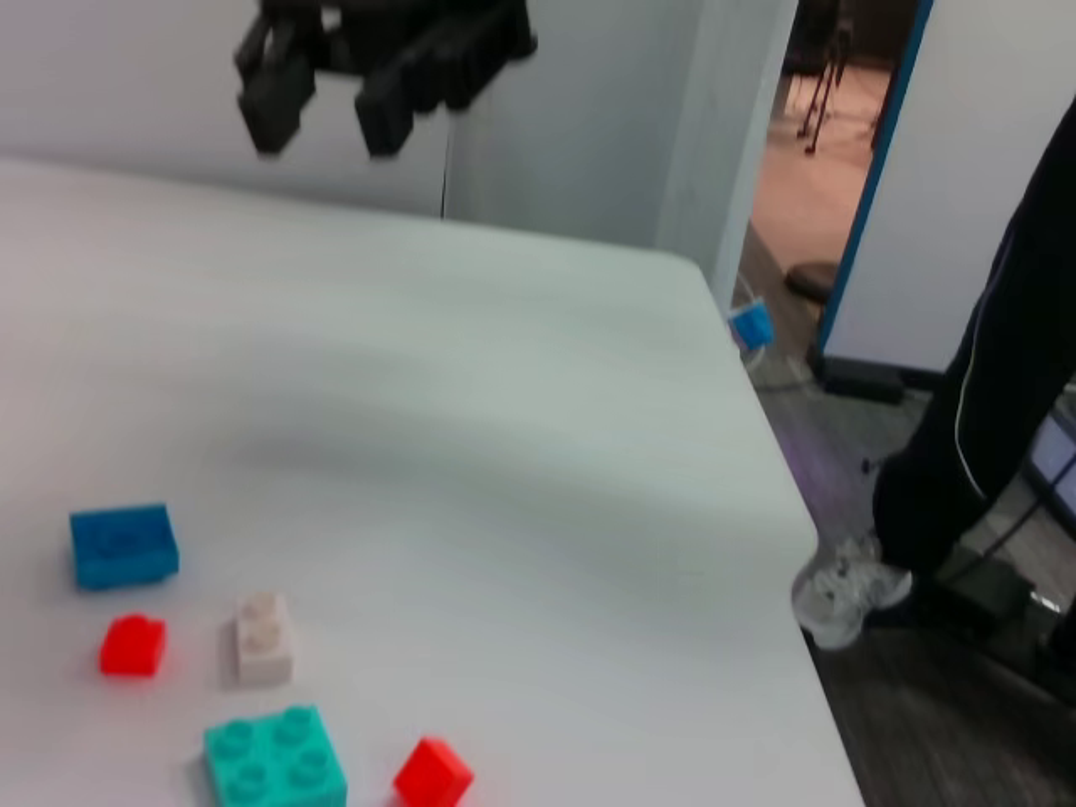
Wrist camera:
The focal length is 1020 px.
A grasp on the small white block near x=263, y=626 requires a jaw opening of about 0.6 inches.
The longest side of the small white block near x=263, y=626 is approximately 1.2 inches.
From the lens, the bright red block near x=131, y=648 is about 12.1 inches away.
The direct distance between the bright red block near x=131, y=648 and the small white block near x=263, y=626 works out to 1.5 inches.
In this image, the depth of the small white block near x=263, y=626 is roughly 12.6 inches.
